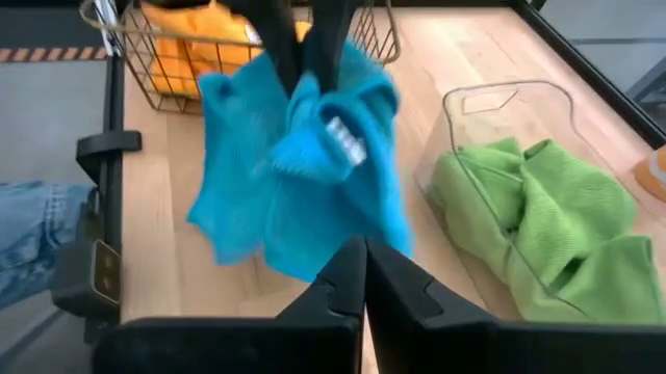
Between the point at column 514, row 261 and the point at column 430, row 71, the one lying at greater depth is the point at column 430, row 71.
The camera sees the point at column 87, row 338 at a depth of 25.3 cm.
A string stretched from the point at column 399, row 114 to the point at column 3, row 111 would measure 161.4 cm.
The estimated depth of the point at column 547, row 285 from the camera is 27.7 cm.
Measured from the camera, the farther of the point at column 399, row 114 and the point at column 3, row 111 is the point at column 3, row 111.
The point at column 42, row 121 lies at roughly 129.4 cm from the camera.
